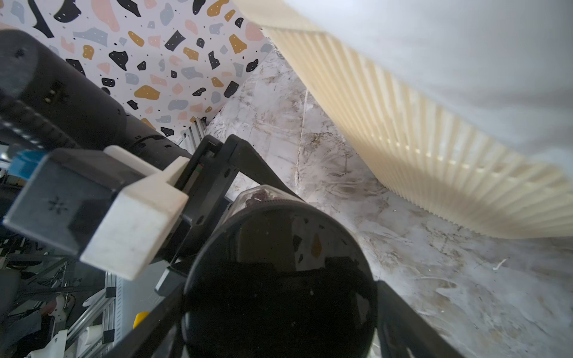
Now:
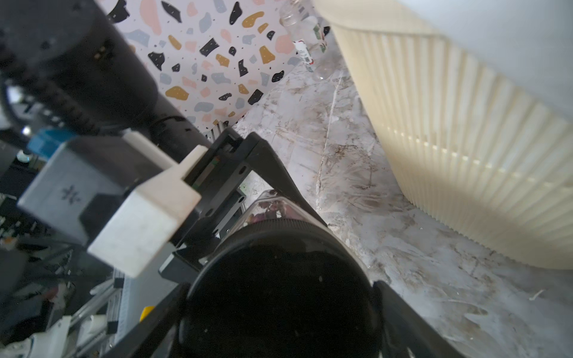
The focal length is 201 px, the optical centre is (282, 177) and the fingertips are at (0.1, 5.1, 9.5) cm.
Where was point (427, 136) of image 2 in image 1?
[370, 129]
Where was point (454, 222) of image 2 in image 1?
[423, 203]
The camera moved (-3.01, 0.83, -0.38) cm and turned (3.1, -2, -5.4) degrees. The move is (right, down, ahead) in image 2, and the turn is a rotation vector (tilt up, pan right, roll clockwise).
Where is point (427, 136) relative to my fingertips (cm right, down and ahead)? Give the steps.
Same point in image 1: (370, 129)
Lens distortion: small
With the camera's turn undone = (370, 129) rotated by (-3.1, 2, 5.4) degrees = (381, 148)
Disparity in x = 381 - 427 = -46 px
Pixels from centre = 381 - 282 = 99 px
Depth = (focal length × move right - pixels from centre × move ahead) / disparity = (201 × (-3.01) - 99 × (-0.38)) / (-46) = (-605.01 - (-37.62)) / (-46) = -567.39 / (-46) = 12.3 cm
Right of the camera ≈ 8.9 cm
Down from the camera ≈ -2.3 cm
Offset = (right, down, depth) - fingertips = (8.9, -2.3, 12.3) - (0.1, 5.1, 9.5) = (8.8, -7.4, 2.8) cm
Is that point where the fingertips would close? no
